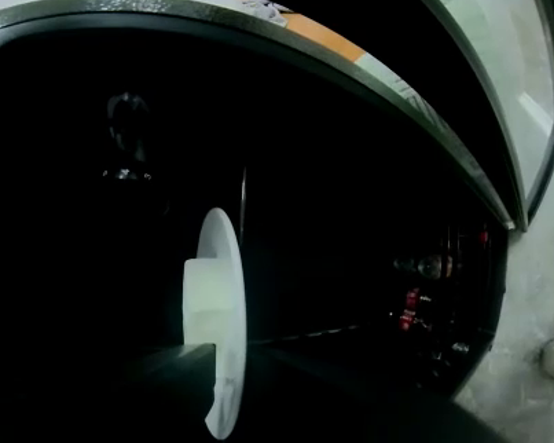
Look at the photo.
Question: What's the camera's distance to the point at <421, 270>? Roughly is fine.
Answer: 45 cm

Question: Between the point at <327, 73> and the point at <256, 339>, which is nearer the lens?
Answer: The point at <327, 73>

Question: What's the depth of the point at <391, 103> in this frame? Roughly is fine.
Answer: 13 cm

